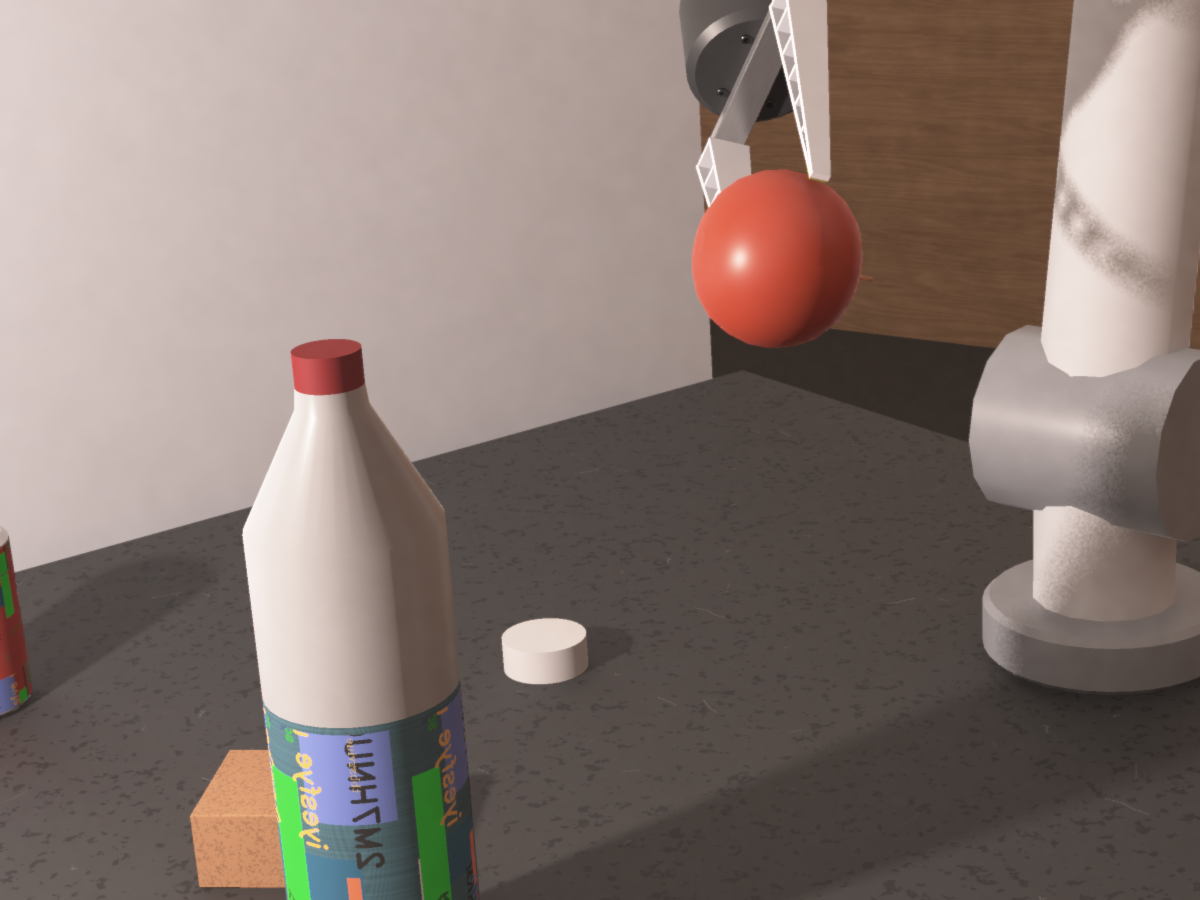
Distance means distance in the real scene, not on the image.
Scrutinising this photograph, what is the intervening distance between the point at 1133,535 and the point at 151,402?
763mm

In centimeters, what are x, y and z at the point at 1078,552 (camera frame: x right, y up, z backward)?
(27.8, -6.0, -129.7)

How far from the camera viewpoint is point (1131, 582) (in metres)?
1.296

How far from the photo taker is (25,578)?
1574mm

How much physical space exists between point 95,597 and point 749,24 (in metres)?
0.680

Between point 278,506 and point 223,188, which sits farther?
point 223,188

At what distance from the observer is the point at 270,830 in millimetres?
1128

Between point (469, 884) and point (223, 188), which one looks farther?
point (223, 188)

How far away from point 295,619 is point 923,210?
4049 millimetres

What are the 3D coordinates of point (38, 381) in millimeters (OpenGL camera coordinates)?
(-409, 50, -1628)

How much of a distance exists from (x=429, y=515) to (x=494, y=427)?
920mm

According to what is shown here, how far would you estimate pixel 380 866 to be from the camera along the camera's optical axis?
3.204 feet

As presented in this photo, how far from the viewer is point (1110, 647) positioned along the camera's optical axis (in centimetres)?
127.7

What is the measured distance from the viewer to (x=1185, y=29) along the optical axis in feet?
4.030

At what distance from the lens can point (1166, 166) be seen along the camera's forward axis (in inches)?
48.86

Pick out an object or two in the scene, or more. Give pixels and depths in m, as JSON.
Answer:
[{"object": "bottle", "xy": [358, 652], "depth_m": 0.944}]

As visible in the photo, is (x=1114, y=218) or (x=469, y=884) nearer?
(x=469, y=884)

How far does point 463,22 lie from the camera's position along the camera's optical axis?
1767mm
